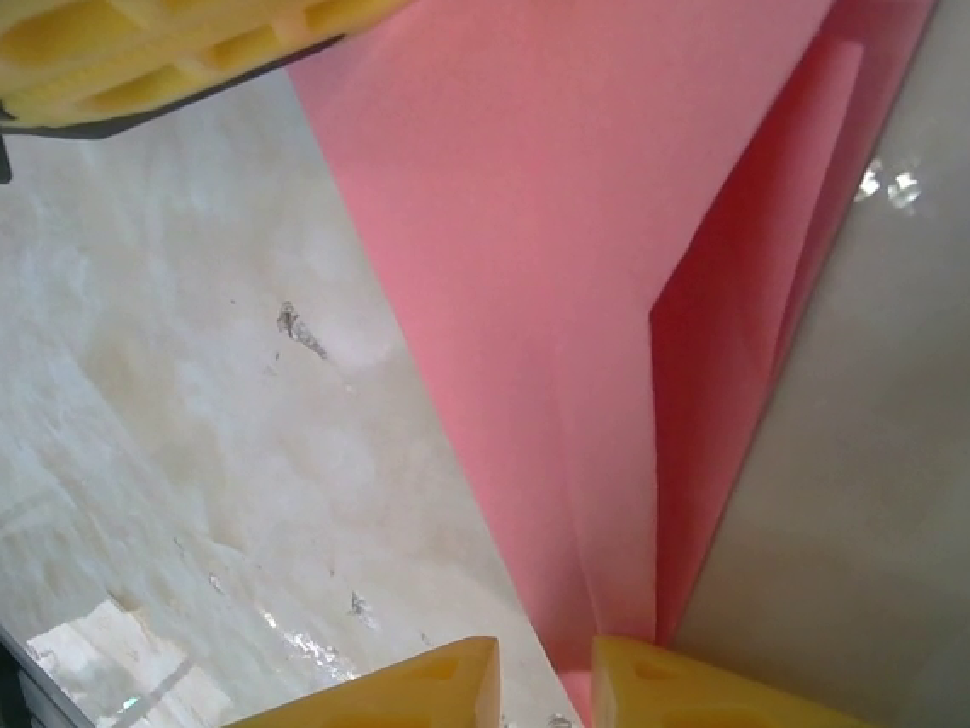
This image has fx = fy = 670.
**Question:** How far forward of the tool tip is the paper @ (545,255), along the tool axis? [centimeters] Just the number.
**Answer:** 1.2

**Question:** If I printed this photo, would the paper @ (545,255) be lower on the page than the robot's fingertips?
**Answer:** no

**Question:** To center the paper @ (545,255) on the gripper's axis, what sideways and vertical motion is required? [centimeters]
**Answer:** left 0.1; up 5.5

